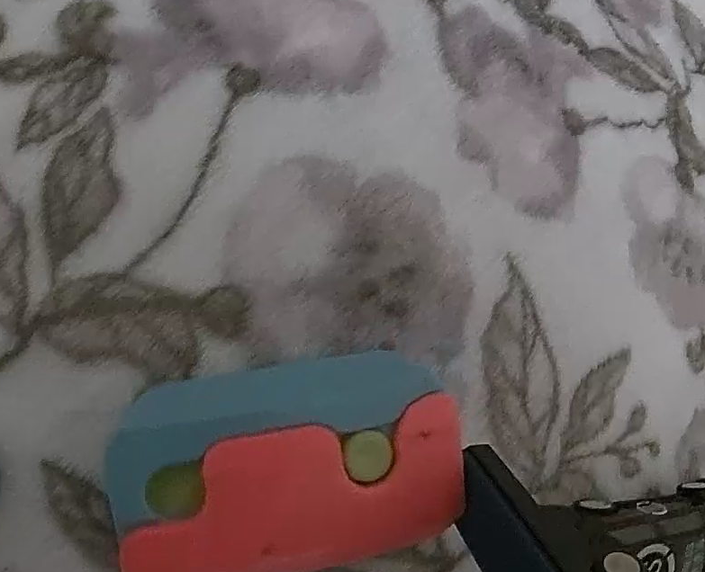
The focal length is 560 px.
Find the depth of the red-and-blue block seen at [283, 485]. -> 8.1 centimetres
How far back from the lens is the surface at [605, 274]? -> 12.7 centimetres
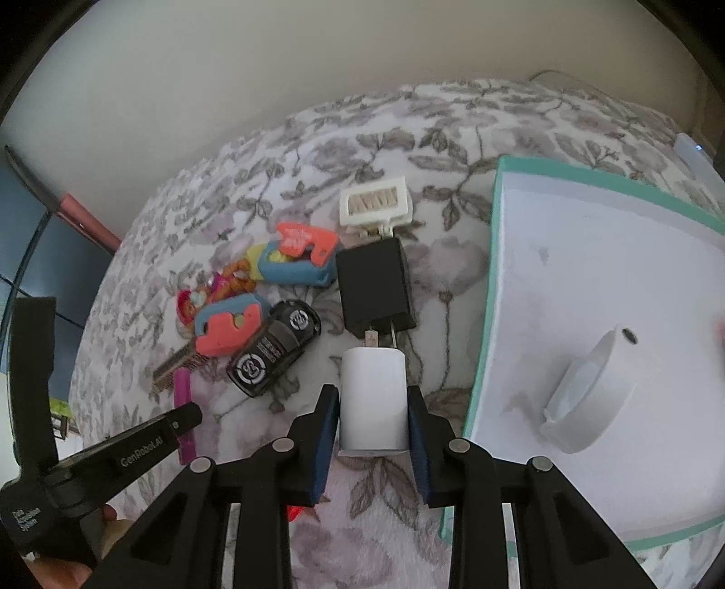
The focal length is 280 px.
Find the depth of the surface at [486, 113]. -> 22.8 centimetres
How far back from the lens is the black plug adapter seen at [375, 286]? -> 15.6 centimetres
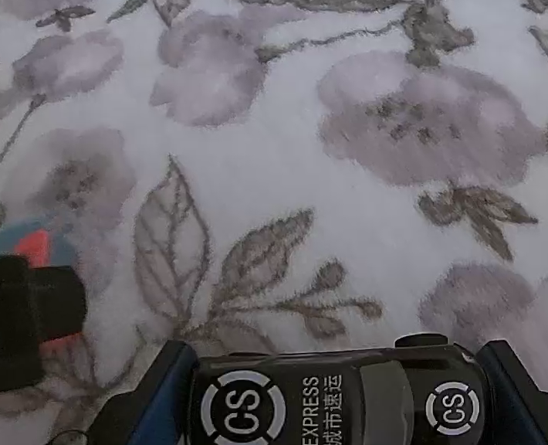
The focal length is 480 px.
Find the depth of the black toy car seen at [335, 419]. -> 8.6 centimetres
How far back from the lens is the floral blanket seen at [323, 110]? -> 15.8 centimetres
